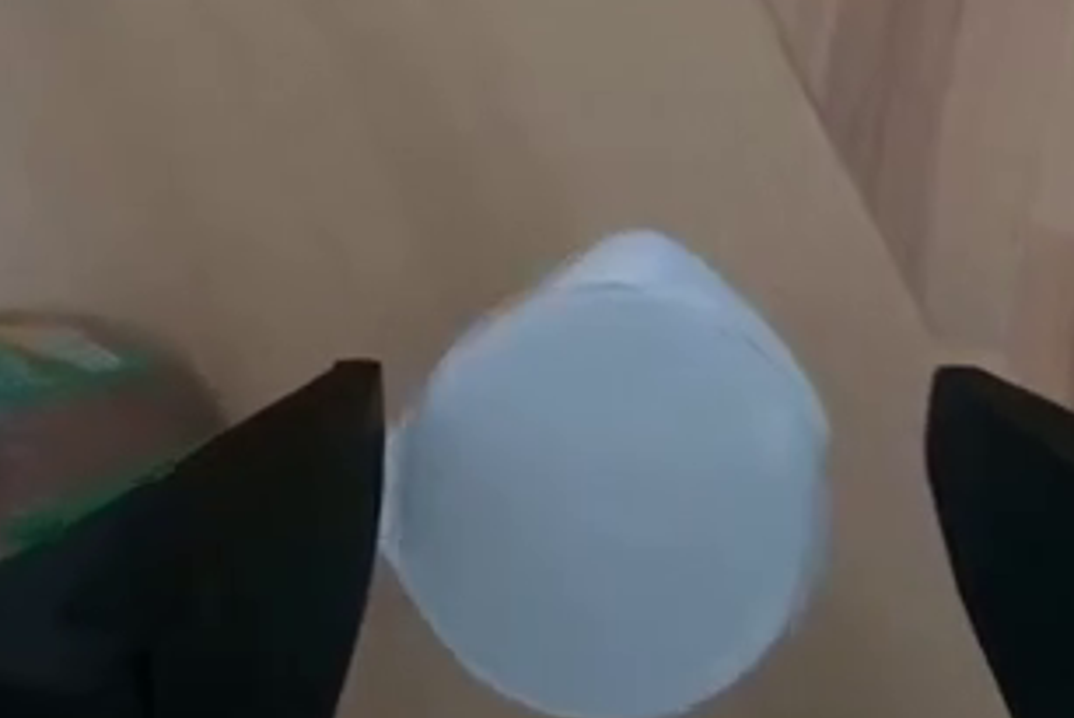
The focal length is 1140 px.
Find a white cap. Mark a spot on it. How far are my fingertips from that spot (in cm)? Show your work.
Where the fingertips would meet: at (680, 424), depth ≈ 11.0 cm
White cap: at (603, 534), depth ≈ 10.3 cm
Ahead = object depth - fingertip depth = 10.3 - 11.0 = -0.7 cm
Right of the fingertips ≈ -0.8 cm
Down from the fingertips ≈ 0.9 cm
Distance = √(ahead² + right² + down²) = √((-0.7)² + (-0.8)² + 0.9²) = 1.4 cm
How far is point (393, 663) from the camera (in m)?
0.18
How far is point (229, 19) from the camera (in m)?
0.19
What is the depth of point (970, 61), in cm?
23.5
